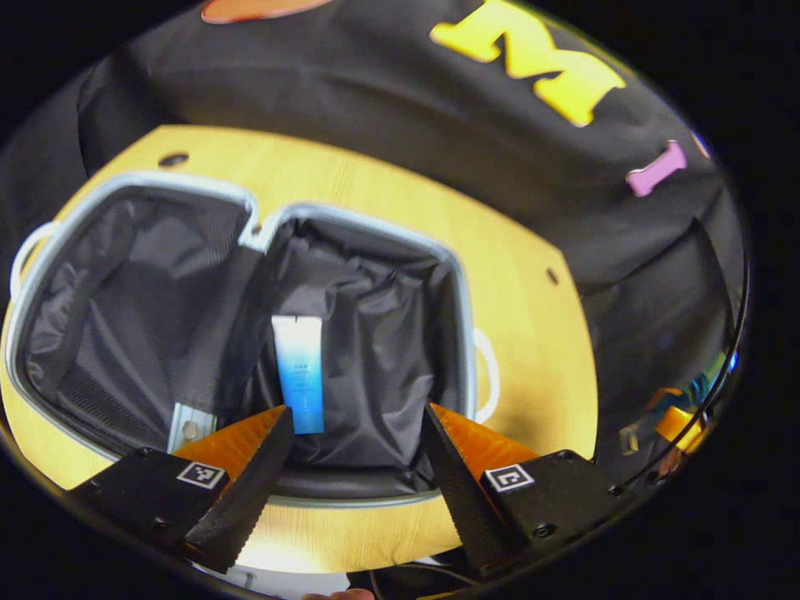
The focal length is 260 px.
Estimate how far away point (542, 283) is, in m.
0.487
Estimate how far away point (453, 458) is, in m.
0.087
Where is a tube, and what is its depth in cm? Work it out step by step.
Position in the image: (299, 371)
Endpoints: (279, 375), (322, 374)
Span in the image = √((322 − 279)² + (375 − 374)²) = 43 px
Actual span ≈ 3.8 cm
Distance from the camera = focal length × actual span / span in the image = 260 × 3.8 / 43 = 23.0 cm
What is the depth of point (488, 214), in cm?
50.9
